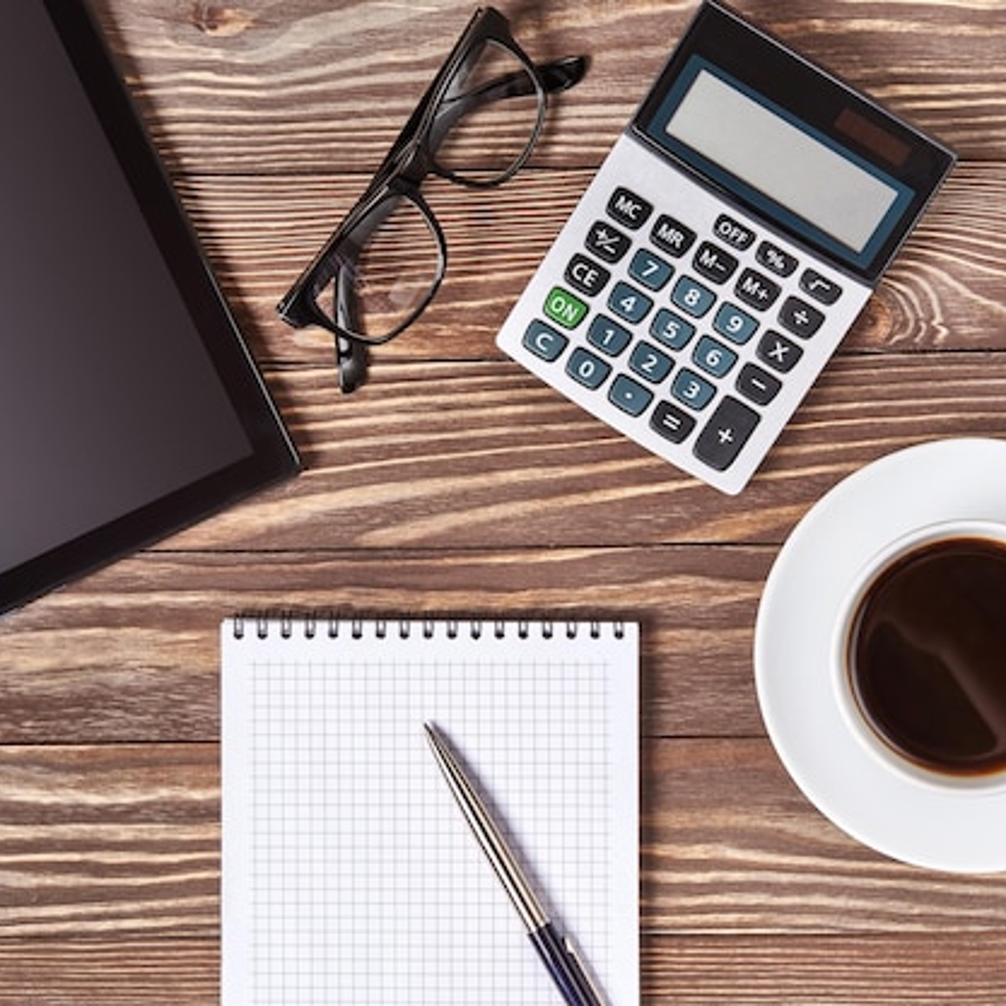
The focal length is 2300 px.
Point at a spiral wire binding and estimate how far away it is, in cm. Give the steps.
Position in the image: (408, 626)
Endpoints: (235, 626), (621, 626)
Apparent span = 621 - 235 = 386 px
Physical span ≈ 13.4 cm
Depth = focal length * physical span / apparent span = 2300 * 13.4 / 386 = 79.8 cm
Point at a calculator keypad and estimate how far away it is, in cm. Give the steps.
Position in the image: (681, 317)
Endpoints: (556, 244), (802, 394)
Apparent span = sqrt((802 - 556)^2 + (394 - 244)^2) = 288 px
Physical span ≈ 9.7 cm
Depth = focal length * physical span / apparent span = 2300 * 9.7 / 288 = 77.5 cm
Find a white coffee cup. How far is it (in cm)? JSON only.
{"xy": [975, 654], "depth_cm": 77.1}
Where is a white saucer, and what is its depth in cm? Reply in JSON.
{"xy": [973, 498], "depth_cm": 76.3}
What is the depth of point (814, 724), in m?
0.770
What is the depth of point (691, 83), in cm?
77.1
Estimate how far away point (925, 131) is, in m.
0.773
